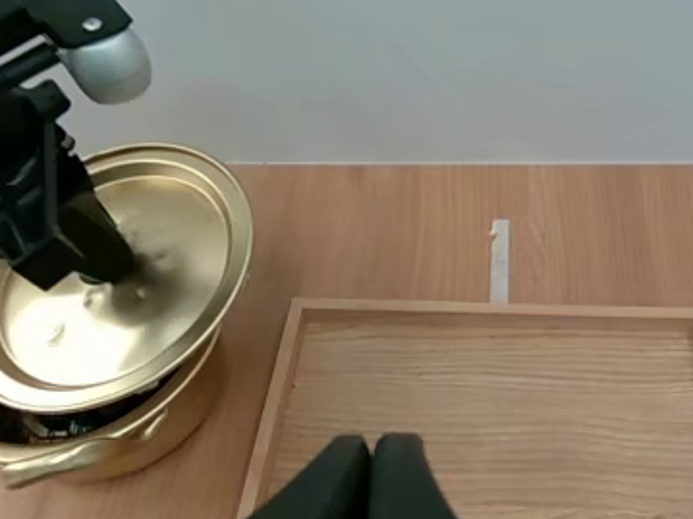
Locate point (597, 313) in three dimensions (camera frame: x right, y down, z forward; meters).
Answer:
(0.151, 0.033, 0.438)

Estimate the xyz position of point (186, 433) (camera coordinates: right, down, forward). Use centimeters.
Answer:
(-9.1, 10.0, 45.1)

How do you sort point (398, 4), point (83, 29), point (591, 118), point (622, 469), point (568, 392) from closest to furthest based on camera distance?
point (83, 29), point (622, 469), point (568, 392), point (398, 4), point (591, 118)

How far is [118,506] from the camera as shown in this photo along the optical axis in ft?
1.446

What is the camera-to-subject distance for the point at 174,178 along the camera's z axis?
1.542 feet

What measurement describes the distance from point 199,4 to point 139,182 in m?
0.127

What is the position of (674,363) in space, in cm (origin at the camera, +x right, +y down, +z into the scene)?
(19.4, 6.2, 42.3)

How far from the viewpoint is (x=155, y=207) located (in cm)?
46.3

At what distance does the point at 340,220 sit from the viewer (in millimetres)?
555

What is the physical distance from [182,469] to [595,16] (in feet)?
1.222

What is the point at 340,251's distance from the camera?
0.536m

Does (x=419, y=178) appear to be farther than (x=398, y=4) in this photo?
Yes

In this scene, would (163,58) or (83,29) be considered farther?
(163,58)

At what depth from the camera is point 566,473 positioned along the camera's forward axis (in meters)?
0.394

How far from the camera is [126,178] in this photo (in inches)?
18.80

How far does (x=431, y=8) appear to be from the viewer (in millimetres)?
478

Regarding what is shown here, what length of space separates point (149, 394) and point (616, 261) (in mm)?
302

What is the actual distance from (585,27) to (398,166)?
0.586 feet

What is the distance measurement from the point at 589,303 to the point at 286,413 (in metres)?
0.202

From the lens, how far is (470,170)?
56.6 cm

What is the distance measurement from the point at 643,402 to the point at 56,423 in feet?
1.060

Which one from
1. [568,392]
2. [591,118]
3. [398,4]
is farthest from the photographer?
[591,118]

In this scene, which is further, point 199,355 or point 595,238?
point 595,238
